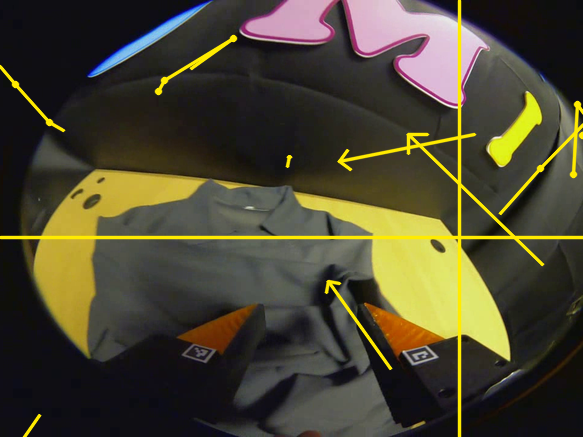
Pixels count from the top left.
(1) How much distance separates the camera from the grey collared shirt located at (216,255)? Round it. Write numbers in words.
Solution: Twenty-six centimetres.
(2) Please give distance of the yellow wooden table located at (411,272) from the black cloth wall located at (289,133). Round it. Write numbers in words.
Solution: Thirty-seven centimetres.
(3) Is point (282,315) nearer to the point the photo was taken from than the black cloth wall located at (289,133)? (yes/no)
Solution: Yes.
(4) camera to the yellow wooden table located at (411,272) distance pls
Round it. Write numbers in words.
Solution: Thirty-two centimetres.
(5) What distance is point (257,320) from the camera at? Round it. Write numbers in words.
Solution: Twelve centimetres.
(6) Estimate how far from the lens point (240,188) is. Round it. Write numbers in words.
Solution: Thirty-seven centimetres.
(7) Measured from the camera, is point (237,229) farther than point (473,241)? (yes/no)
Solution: No.
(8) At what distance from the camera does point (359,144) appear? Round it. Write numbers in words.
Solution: Twenty-nine centimetres.
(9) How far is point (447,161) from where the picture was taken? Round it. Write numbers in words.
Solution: Twenty-nine centimetres.
